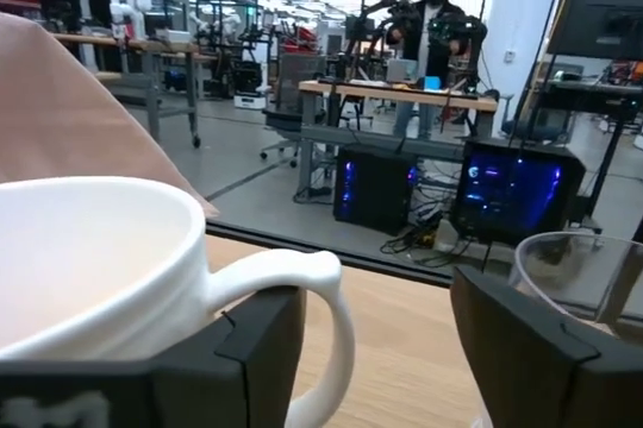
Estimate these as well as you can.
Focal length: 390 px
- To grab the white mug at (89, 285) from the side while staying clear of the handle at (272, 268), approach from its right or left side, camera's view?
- left
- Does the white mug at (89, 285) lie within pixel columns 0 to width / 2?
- yes
